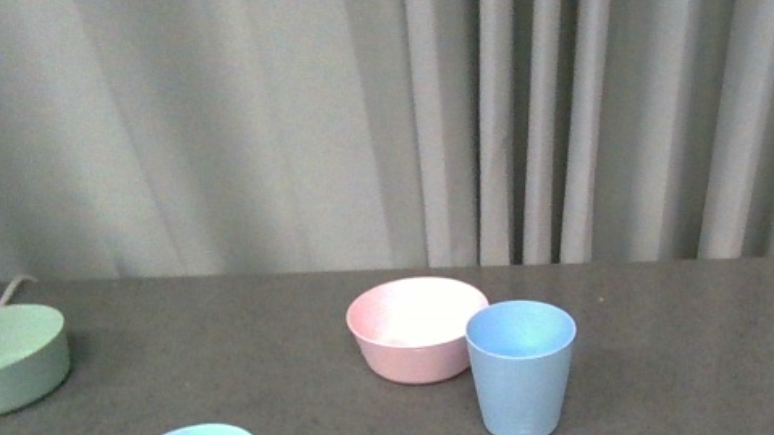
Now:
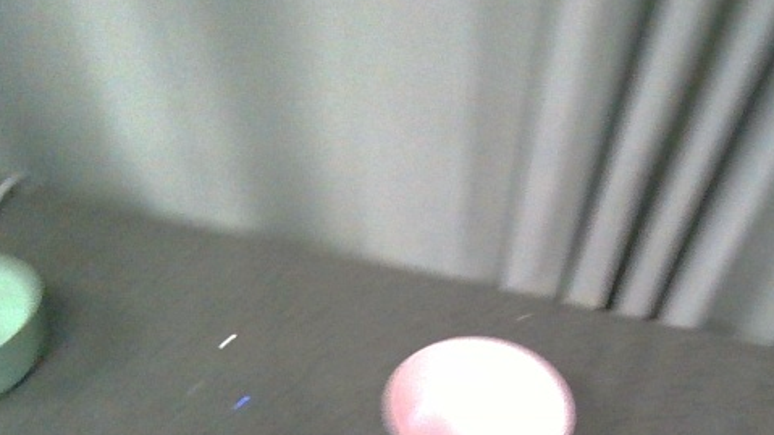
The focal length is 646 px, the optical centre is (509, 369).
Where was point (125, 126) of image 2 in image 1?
[109, 206]
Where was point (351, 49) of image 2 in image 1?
[274, 99]
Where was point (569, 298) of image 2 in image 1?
[486, 261]
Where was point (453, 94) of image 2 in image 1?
[355, 114]
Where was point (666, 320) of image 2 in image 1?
[565, 260]
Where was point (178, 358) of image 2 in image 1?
[181, 350]
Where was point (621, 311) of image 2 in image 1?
[528, 261]
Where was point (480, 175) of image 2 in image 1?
[390, 174]
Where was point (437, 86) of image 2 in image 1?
[342, 111]
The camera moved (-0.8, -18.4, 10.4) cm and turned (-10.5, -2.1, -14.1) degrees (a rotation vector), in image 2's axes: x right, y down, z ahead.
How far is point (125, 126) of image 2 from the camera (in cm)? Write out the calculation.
Match in image 1: (109, 206)
Lens distortion: small
Corrected for the turn = (109, 206) rotated by (10.5, 2.1, 14.1) degrees = (180, -20)
Shift in y = -20 − 126 = -146 px
Pixels from centre = -20 − 369 = -389 px
Depth = (focal length × move down − pixels from centre × move ahead) / shift = (646 × (-18.4) − (-389) × 10.4) / (-146) = (-11886.4 − (-4045.6)) / (-146) = -7840.8 / (-146) = 53.7 cm
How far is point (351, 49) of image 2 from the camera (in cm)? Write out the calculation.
Match in image 1: (274, 99)
Lens distortion: small
Corrected for the turn = (274, 99) rotated by (10.5, 2.1, 14.1) degrees = (371, -102)
Shift in y = -102 − 49 = -151 px
Pixels from centre = -102 − 369 = -471 px
Depth = (focal length × move down − pixels from centre × move ahead) / shift = (646 × (-18.4) − (-471) × 10.4) / (-151) = (-11886.4 − (-4898.4)) / (-151) = -6988 / (-151) = 46.3 cm
